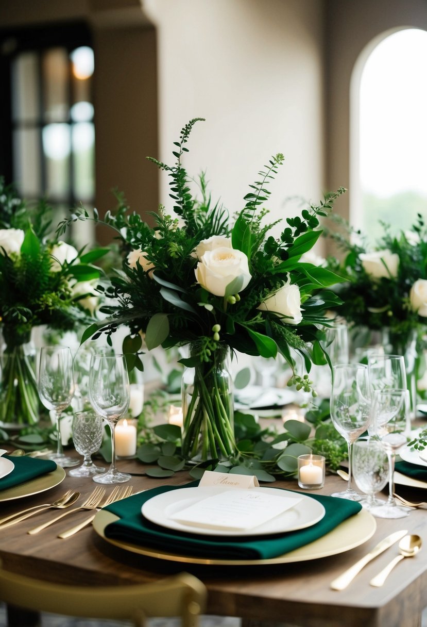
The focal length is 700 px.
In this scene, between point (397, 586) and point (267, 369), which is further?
point (267, 369)

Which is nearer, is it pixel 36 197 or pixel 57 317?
pixel 57 317

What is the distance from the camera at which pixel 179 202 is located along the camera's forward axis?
53.6 inches

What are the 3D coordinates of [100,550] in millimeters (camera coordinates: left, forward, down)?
(159, 982, 334)

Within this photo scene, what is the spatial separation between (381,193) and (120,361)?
3874 millimetres

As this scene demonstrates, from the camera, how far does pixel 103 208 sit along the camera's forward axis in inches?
138

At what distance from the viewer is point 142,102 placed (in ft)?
11.0

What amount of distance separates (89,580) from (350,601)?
0.34 meters

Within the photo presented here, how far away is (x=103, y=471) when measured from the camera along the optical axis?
139 cm

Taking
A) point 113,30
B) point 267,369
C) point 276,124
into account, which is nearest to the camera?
point 267,369

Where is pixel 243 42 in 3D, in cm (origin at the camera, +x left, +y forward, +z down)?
(-17, 400, -156)

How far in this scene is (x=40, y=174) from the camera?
4602mm

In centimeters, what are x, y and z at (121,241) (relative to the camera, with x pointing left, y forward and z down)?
(24, 183, -19)

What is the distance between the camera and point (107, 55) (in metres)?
3.46

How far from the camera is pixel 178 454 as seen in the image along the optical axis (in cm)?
144

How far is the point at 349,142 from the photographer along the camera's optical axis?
476cm

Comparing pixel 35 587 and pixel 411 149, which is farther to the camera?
pixel 411 149

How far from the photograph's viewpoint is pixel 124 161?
11.3 ft

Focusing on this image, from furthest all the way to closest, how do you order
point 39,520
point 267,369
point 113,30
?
1. point 113,30
2. point 267,369
3. point 39,520

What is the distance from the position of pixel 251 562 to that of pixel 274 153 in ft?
12.4

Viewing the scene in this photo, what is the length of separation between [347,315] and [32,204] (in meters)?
3.16

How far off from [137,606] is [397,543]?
47 cm

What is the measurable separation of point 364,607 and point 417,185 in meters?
4.27
